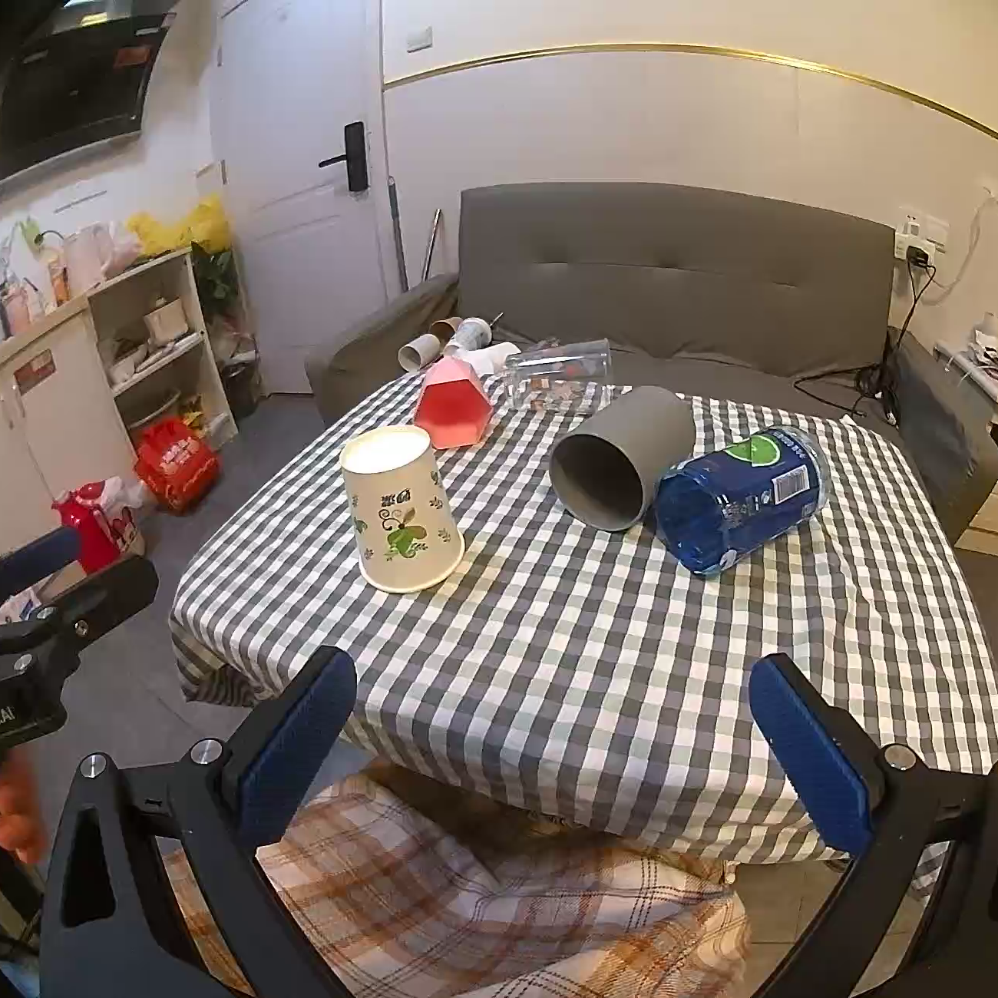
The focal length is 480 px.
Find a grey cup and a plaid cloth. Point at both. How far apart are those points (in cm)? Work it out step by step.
Grey cup: pixel (608, 466), depth ~ 34.5 cm
Plaid cloth: pixel (570, 677), depth ~ 22.6 cm
Gap across the image ~ 12.1 cm
Depth gap = 34.5 - 22.6 = 11.9 cm
Total distance = sqrt(gap across the image**2 + depth gap**2) = sqrt(12.1**2 + 11.9**2) = 17.0 cm
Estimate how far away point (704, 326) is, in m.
1.058
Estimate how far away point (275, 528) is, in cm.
32.4
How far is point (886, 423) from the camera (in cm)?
85.2
